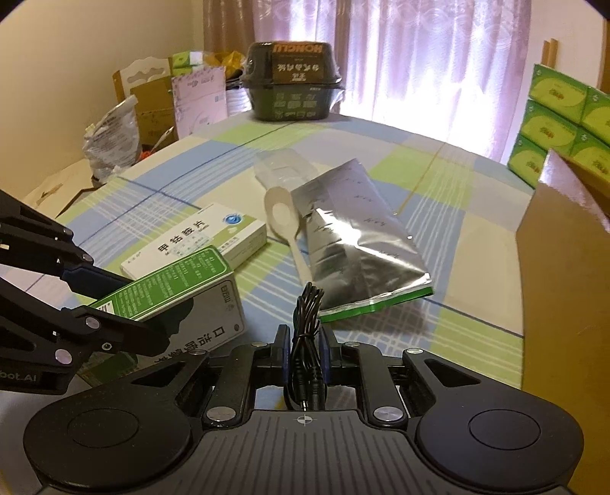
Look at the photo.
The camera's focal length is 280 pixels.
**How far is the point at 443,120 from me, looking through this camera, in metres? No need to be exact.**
~1.15 metres

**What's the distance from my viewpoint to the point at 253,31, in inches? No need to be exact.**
~48 inches

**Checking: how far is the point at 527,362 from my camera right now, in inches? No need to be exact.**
~6 inches

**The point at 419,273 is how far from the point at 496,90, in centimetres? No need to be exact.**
~133 centimetres

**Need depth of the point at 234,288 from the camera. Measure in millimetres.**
~155 millimetres

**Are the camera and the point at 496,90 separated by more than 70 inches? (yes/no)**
No

